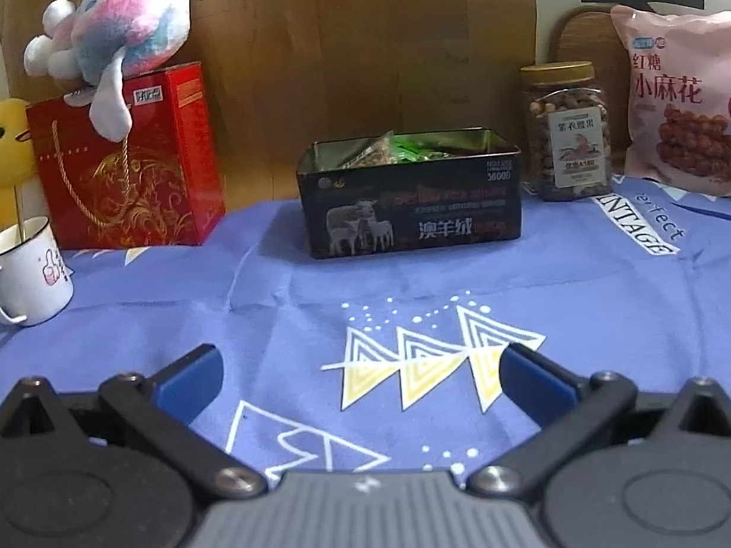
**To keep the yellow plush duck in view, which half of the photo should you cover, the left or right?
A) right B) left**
A)

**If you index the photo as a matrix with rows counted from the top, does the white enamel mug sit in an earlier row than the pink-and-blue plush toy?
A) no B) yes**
A)

